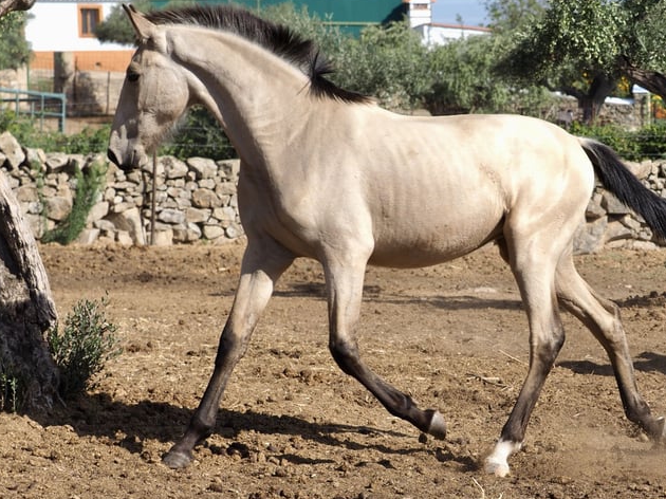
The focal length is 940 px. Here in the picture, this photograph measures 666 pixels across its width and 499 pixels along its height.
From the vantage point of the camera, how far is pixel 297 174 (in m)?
4.75

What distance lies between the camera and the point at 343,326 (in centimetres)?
470

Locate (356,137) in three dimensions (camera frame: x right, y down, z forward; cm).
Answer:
(12, -58, 486)

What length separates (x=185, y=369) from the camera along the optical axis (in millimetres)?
6643

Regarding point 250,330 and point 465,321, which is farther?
point 465,321

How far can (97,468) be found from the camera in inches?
181

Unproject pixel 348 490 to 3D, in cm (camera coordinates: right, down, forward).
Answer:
(7, 112, 434)

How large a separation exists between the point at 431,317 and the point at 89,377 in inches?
167

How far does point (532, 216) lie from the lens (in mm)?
4916

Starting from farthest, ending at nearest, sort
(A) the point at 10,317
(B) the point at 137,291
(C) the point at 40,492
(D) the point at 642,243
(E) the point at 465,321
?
(D) the point at 642,243 → (B) the point at 137,291 → (E) the point at 465,321 → (A) the point at 10,317 → (C) the point at 40,492

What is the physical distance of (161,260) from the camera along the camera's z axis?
12849 millimetres

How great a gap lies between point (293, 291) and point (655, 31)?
16.4ft

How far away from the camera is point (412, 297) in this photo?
10.6 m

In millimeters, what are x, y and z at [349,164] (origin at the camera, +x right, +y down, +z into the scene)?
(84, -435, 4791)

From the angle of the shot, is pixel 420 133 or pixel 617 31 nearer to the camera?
pixel 420 133

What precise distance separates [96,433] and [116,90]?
3022 cm

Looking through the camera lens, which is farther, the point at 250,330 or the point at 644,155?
the point at 644,155

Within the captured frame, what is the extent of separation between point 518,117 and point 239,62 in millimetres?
1539

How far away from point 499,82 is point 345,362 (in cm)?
1931

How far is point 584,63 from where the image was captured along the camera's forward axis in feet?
34.9

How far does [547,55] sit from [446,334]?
3.93m

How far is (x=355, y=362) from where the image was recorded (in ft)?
15.6

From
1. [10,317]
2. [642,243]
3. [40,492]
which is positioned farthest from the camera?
[642,243]
